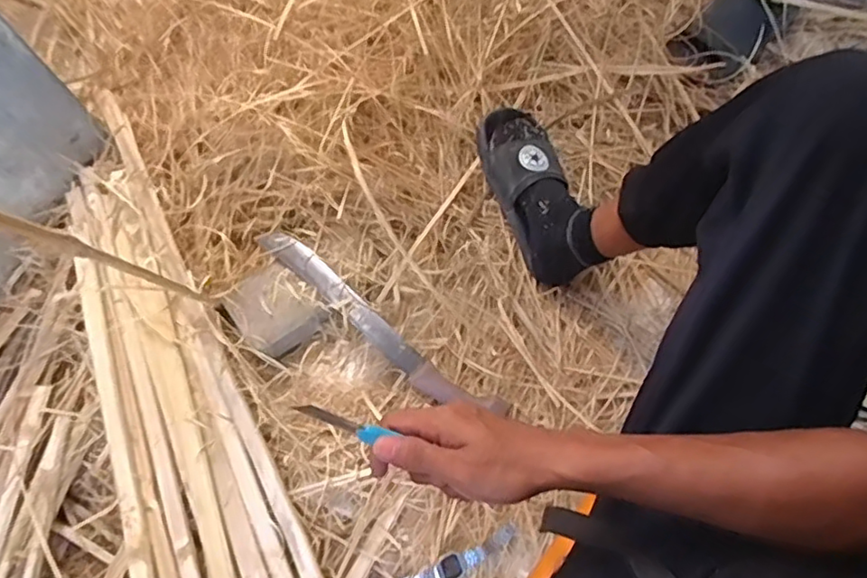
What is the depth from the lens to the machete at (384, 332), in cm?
80.5
